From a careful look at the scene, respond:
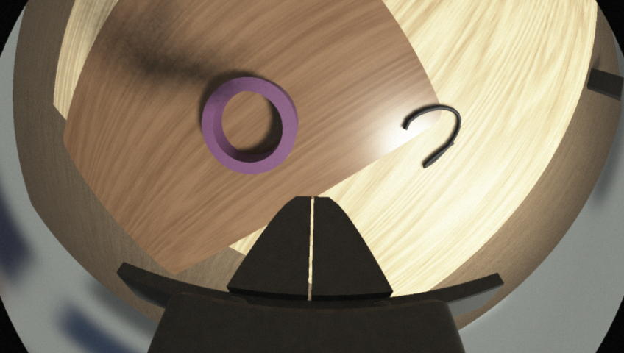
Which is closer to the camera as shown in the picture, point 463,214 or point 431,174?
point 431,174

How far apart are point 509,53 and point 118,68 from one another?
1.832ft

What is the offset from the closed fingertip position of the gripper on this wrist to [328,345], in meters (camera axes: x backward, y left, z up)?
(0.068, -0.003, -0.018)

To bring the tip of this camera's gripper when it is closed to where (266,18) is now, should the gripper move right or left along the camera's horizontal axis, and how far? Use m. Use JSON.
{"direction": "left", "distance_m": 0.047}

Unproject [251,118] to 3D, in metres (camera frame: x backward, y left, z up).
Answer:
(-0.218, 0.067, 0.065)

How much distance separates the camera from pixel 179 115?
21.4 cm

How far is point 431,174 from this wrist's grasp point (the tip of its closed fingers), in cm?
22.1

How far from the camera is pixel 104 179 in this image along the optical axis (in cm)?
25.7

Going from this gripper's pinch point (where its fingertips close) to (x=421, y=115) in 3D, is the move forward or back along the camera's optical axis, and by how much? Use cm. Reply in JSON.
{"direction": "forward", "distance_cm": 11.6}

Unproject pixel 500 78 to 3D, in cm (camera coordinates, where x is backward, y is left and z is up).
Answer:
(-18.0, -26.0, 13.6)

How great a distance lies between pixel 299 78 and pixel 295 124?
0.051m

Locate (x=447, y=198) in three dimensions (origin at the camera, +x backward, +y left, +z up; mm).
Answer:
(-266, -203, -34)

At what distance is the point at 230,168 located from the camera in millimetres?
220

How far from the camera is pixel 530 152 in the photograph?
8.89 inches

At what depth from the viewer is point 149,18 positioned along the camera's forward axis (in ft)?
0.491

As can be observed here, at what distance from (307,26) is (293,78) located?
0.058 metres

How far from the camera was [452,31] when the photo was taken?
163 mm

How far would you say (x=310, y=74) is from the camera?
197mm

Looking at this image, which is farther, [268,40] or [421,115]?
[421,115]

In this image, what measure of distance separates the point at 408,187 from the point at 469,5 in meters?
0.265

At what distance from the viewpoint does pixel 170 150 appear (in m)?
0.234

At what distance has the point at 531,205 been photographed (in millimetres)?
1139

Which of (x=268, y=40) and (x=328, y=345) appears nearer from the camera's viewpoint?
(x=328, y=345)

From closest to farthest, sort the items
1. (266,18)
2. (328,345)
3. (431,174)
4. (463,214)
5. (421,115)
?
1. (328,345)
2. (266,18)
3. (421,115)
4. (431,174)
5. (463,214)

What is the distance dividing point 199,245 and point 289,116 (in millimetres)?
279

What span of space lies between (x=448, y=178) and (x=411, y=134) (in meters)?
0.095

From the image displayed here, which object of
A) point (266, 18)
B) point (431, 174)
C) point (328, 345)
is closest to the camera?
point (328, 345)
